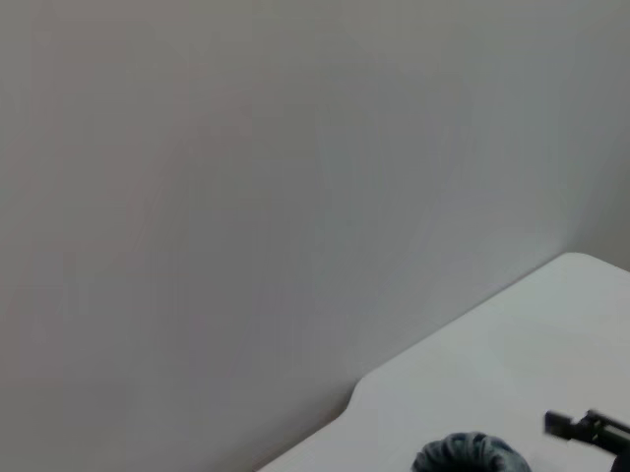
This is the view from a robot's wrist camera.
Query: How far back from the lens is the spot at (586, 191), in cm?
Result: 71.2 cm
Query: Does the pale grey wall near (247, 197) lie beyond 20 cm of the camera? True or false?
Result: true
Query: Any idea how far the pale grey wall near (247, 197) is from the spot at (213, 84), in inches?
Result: 3.3 in
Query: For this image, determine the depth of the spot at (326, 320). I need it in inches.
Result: 20.4 in
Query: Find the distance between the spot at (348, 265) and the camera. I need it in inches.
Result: 19.8 in
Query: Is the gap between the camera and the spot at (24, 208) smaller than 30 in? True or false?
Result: true
